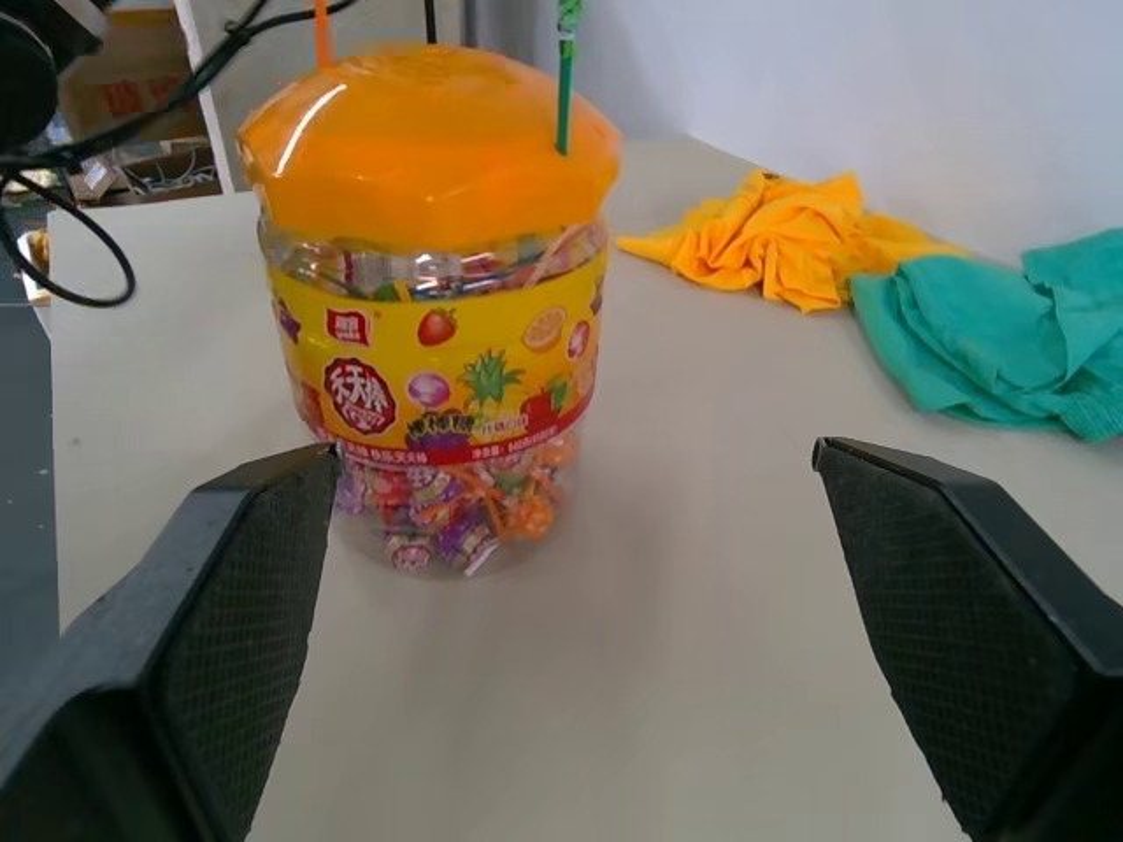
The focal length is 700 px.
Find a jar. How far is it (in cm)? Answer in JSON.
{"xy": [434, 244], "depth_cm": 22.7}
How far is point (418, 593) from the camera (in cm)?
33.3
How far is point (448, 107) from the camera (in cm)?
23.2
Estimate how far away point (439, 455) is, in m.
0.280
